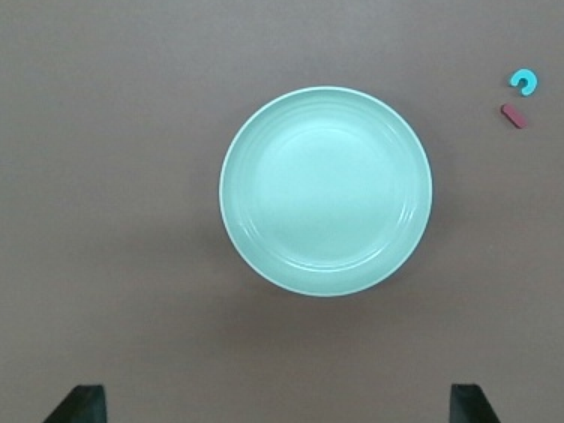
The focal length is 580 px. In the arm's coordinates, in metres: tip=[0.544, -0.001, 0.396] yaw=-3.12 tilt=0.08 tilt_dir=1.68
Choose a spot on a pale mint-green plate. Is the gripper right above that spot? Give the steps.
Pale mint-green plate: at (327, 177)
Spot straight below the gripper: (302, 173)
Gap right in the image ~ 0.023 m
Gap up in the image ~ -0.005 m
Image right, in the arm's axes = (cos(yaw), sin(yaw)) = (cos(-3.12), sin(-3.12)) = (-1.000, -0.022)
Image up, in the arm's axes = (-sin(yaw), cos(yaw)) = (0.022, -1.000)
Move = gap right * image right + gap up * image up = 0.023 * (-1.000, -0.022) + (-0.005) * (0.022, -1.000) = (-0.023, 0.004) m
Goal = tip + move = (0.544, -0.001) + (-0.023, 0.004) = (0.521, 0.003) m
Length of the move = sqrt((-0.023)**2 + 0.004**2) = 0.023 m
Lined up (within 0.02 m)? 0.023 >= 0.02, so no
